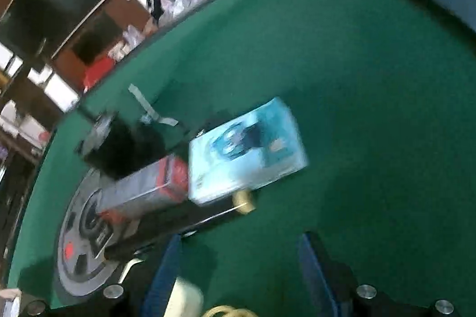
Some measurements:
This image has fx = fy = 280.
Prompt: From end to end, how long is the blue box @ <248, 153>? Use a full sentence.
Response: The actual length of the blue box @ <248, 153> is close to 81mm.

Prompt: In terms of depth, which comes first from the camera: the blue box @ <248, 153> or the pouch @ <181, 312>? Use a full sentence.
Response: Comparing the blue box @ <248, 153> and the pouch @ <181, 312>, the smaller distance from the camera belongs to the pouch.

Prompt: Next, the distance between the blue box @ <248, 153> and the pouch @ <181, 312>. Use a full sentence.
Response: A string stretched from the blue box @ <248, 153> to the pouch @ <181, 312> would measure 105mm.

